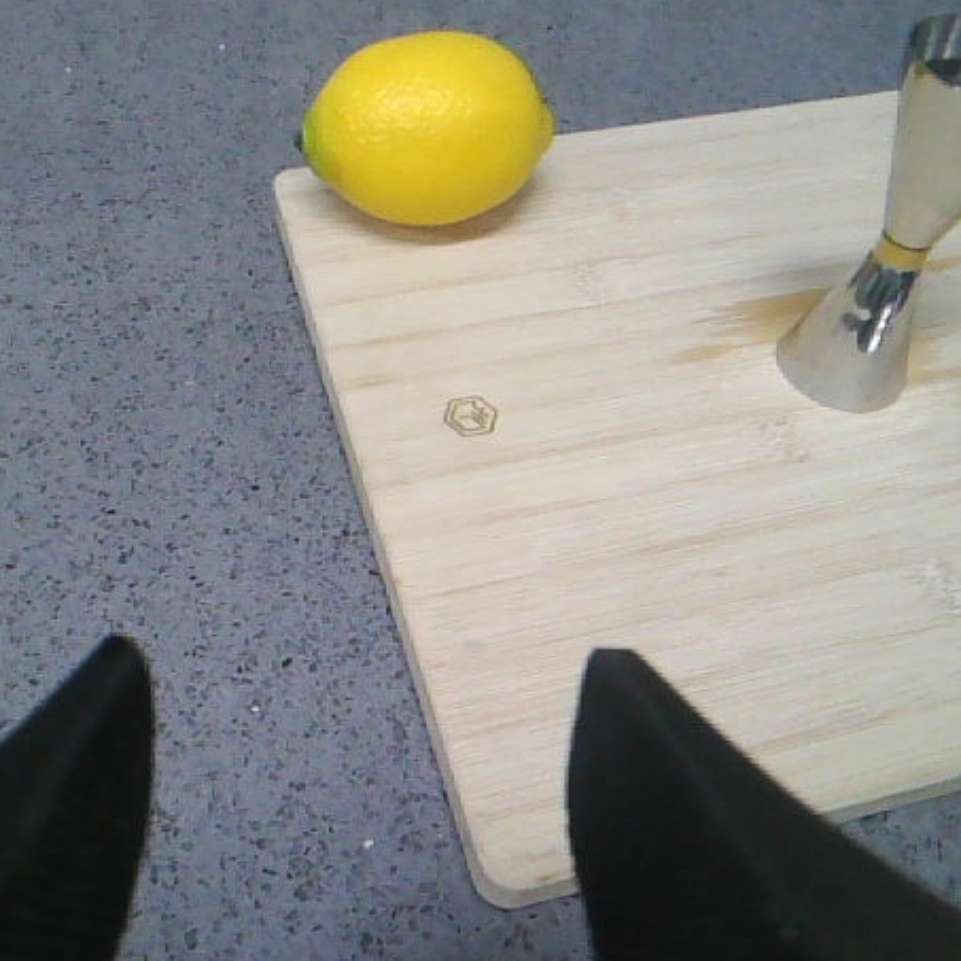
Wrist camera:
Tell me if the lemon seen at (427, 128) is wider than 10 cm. No
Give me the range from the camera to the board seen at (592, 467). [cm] It's 32 cm away.
